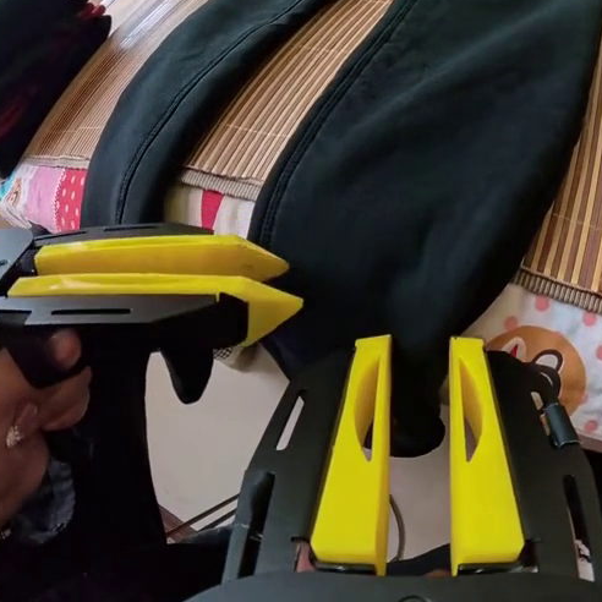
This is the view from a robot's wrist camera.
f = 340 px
From the camera, how far is the spot at column 379, row 207?
A) 7.0 in
B) 3.4 in
C) 1.6 in
D) 0.8 in
A
How far apart, point to point, are the spot at column 401, row 279 and the spot at column 405, row 148?
A) 3.0 in
B) 12.9 in
C) 6.3 in
A
distance camera the spot at column 465, row 273
A) 5.9 in
B) 16.9 in
C) 10.0 in
A
Could you estimate how far the spot at column 405, row 148 is from the camera?
A) 7.1 in
B) 14.8 in
A
